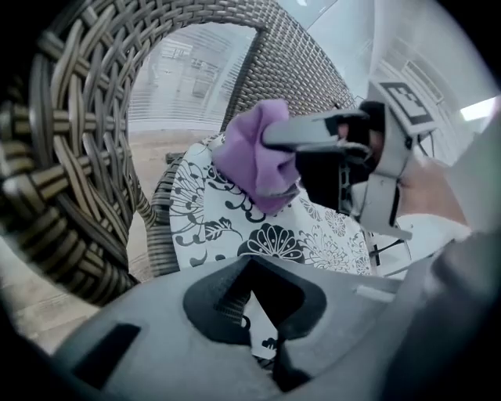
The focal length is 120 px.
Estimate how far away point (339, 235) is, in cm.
21.1
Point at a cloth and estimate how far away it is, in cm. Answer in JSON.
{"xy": [232, 157], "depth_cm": 12.4}
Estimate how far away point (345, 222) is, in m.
0.250
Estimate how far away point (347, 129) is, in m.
0.076
